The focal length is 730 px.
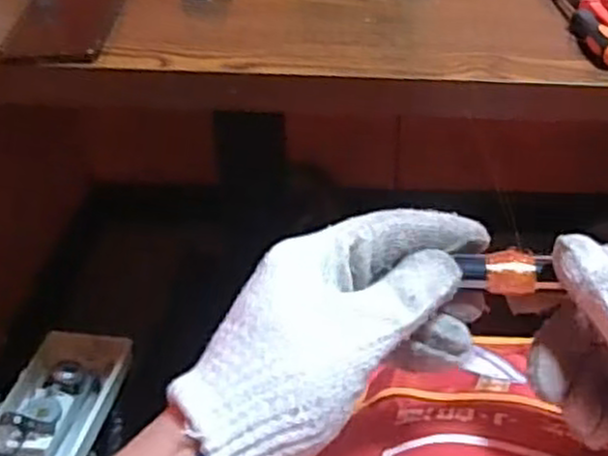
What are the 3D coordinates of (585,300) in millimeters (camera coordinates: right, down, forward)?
(130, 34, 328)

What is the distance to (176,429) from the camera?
326mm

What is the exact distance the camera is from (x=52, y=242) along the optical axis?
4.210 ft

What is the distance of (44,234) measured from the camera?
1247 millimetres

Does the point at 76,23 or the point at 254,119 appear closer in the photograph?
the point at 76,23

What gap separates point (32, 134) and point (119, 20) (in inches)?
21.19

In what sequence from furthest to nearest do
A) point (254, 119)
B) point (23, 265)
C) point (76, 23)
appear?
point (23, 265) > point (254, 119) > point (76, 23)

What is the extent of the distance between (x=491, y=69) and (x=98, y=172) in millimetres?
890

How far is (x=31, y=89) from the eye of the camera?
114.0 cm

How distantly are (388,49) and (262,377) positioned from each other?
15.54 inches

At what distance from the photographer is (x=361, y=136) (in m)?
1.402

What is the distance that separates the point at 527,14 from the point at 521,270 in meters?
0.430

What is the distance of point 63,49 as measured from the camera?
649 mm

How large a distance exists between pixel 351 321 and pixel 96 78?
3.231ft

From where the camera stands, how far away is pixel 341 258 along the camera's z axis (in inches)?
13.70

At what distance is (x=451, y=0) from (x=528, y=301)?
0.448 meters

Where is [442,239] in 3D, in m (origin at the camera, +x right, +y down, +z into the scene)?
(0.070, 0.005, 0.363)

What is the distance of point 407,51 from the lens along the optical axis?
0.637 meters

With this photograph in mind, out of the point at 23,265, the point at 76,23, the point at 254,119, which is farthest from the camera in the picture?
the point at 23,265

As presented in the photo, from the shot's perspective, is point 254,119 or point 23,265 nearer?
point 254,119

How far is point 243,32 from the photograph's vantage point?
67.0 centimetres

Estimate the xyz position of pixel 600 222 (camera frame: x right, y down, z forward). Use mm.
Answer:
(494, -5, 1158)
